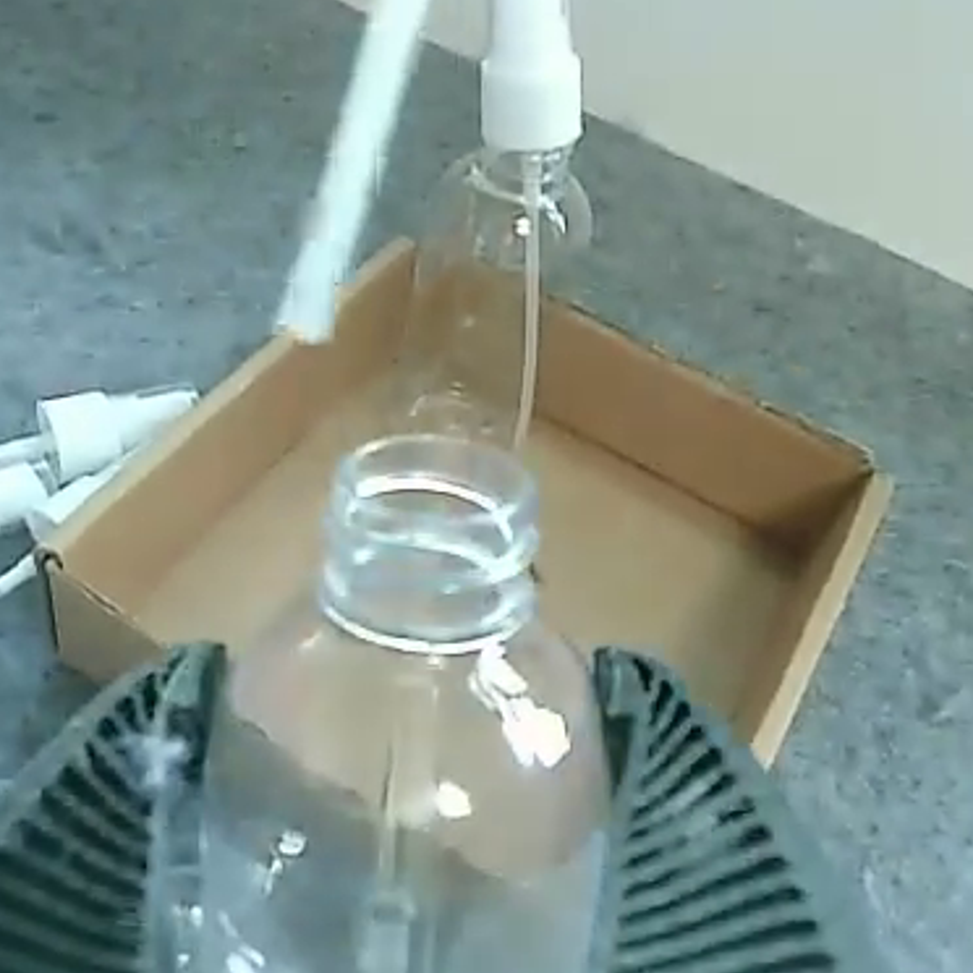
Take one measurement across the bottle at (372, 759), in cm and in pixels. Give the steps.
Real size ≈ 3.7 cm
Opposite edges: (207, 748), (609, 776)
Size in the image = √((609 − 207)² + (776 − 748)²) = 403 px
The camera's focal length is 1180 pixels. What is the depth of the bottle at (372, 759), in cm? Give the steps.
Distance = focal length × real size ÷ size in the image = 1180 × 3.7 ÷ 403 = 10.8 cm
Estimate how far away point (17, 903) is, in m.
0.08
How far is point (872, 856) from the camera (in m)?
0.28
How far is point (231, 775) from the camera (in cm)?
10.7
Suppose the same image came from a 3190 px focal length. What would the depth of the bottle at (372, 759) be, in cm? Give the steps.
Distance = focal length × real size ÷ size in the image = 3190 × 3.7 ÷ 403 = 29.3 cm
